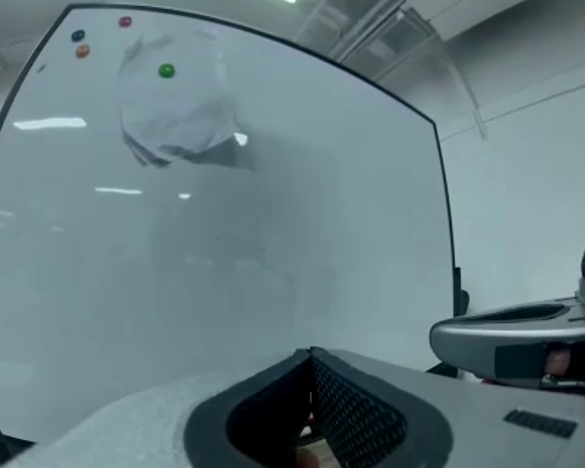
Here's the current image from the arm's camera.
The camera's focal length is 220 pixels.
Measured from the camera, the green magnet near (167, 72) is 33.8 cm away.
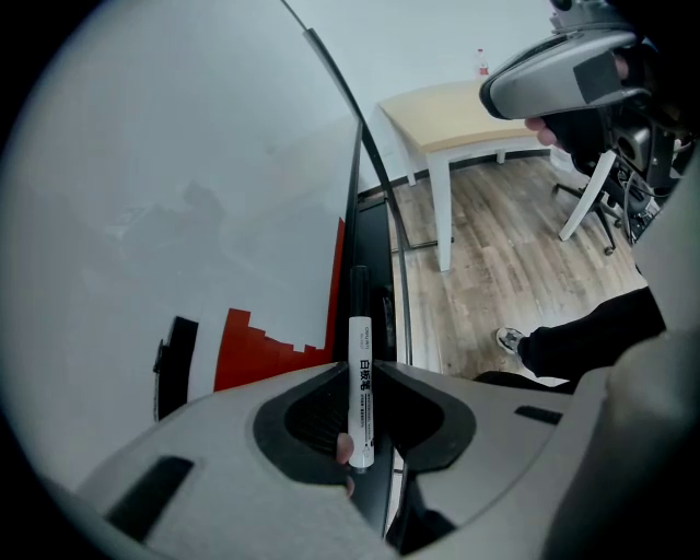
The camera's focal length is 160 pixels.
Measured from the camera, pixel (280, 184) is 9.0 cm away.
